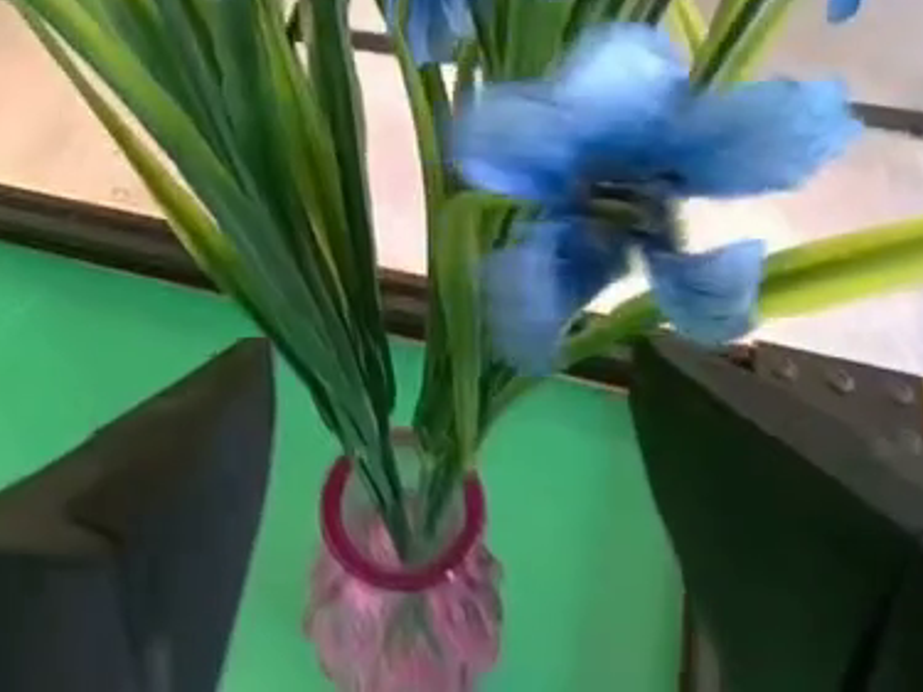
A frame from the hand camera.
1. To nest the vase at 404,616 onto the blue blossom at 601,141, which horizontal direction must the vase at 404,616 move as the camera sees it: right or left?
right
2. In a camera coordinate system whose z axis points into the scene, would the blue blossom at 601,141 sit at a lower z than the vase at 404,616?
yes
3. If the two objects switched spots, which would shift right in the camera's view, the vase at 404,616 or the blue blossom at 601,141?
the vase
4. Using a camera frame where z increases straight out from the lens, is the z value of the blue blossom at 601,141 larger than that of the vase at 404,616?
no
